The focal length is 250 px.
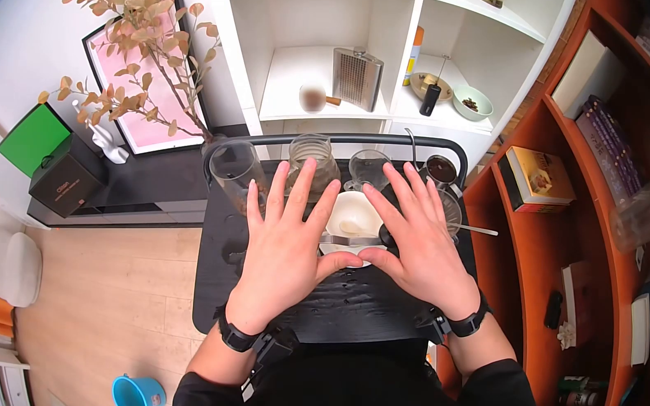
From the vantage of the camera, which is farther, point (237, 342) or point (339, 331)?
point (339, 331)

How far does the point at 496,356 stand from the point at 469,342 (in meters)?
0.06

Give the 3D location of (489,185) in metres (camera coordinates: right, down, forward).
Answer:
(0.564, -0.070, 0.734)

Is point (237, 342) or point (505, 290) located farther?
point (505, 290)

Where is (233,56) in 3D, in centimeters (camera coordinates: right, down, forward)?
(-19.2, -31.8, 44.9)

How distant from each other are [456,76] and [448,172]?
56.5cm

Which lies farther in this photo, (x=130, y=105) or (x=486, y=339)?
(x=130, y=105)

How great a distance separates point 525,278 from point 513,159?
355 mm

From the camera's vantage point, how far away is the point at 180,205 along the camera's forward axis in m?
1.09

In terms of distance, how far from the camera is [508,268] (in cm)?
76.4

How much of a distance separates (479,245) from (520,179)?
31.7cm

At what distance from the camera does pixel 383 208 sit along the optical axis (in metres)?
0.26

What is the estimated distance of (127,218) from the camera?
1.15m

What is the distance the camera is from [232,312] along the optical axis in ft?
0.82

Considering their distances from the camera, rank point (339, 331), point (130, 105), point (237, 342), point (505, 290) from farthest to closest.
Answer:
point (505, 290), point (130, 105), point (339, 331), point (237, 342)

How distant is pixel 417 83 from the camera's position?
2.104 ft

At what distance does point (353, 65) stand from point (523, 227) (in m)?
0.69

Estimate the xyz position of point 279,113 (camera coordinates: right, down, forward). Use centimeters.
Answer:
(-12.1, -24.4, 64.9)

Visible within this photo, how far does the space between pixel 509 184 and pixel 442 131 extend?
280 millimetres

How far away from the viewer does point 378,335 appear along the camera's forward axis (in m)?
0.41

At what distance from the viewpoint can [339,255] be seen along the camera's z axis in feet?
0.84

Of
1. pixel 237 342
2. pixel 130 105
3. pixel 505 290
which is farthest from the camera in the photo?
pixel 505 290

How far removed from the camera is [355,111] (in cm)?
63.7
